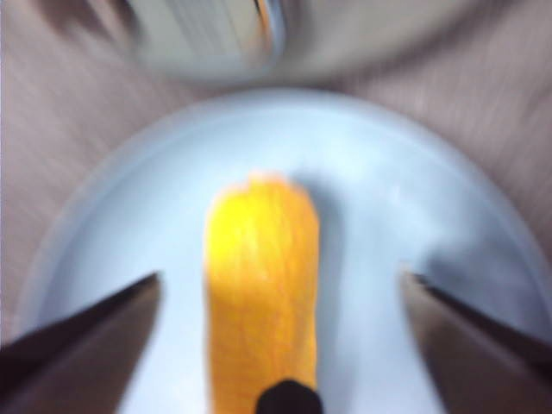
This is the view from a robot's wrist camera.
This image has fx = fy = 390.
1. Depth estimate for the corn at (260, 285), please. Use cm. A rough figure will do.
12
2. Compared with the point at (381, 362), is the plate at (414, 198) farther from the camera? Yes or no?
Yes.
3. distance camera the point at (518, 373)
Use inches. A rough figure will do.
2
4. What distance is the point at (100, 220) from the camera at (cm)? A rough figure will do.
17
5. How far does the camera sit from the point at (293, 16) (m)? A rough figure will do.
0.12
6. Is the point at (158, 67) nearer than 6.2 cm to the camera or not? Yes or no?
No.
